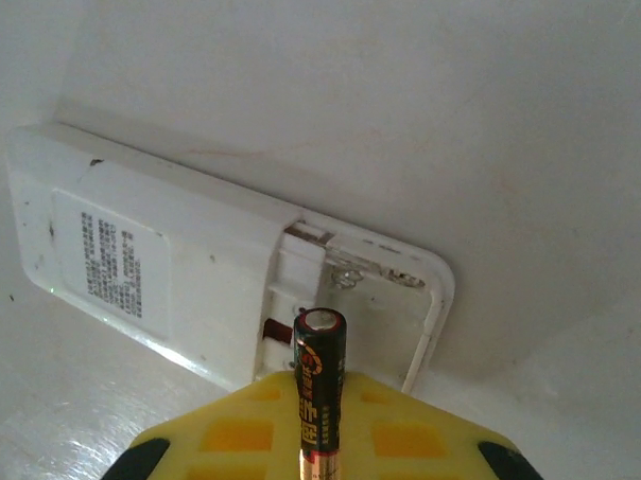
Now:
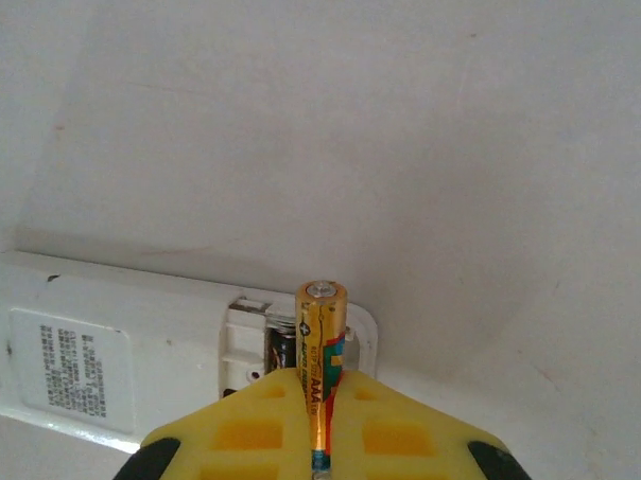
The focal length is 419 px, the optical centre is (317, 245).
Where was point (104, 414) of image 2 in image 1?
[140, 315]
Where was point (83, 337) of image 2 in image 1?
[123, 233]
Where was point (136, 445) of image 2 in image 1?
[170, 352]
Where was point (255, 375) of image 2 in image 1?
[302, 310]
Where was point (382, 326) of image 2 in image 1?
[460, 282]
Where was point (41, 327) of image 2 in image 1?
[82, 215]
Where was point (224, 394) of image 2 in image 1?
[264, 325]
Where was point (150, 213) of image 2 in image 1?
[206, 102]
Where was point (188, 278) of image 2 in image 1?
[242, 185]
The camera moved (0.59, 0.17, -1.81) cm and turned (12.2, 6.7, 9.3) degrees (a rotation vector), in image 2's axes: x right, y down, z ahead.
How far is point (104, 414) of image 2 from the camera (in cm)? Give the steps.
Match in image 1: (140, 315)
Lens distortion: small
Corrected for the turn = (140, 315) rotated by (-12.2, -6.7, -9.3) degrees = (87, 456)
Disparity in y = 456 - 414 = 42 px
Pixels from centre = 456 - 245 = 211 px
Depth = (focal length * move down - pixels from centre * move ahead) / disparity = (419 * 0.17 - 211 * (-1.81)) / 42 = (71.23 - (-381.91)) / 42 = 453.14 / 42 = 10.8 cm
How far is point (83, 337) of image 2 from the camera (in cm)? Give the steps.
Match in image 1: (123, 233)
Lens distortion: small
Corrected for the turn = (123, 233) rotated by (-12.2, -6.7, -9.3) degrees = (62, 364)
Disparity in y = 364 - 337 = 27 px
Pixels from centre = 364 - 245 = 119 px
Depth = (focal length * move down - pixels from centre * move ahead) / disparity = (419 * 0.17 - 119 * (-1.81)) / 27 = (71.23 - (-215.39)) / 27 = 286.62 / 27 = 10.6 cm
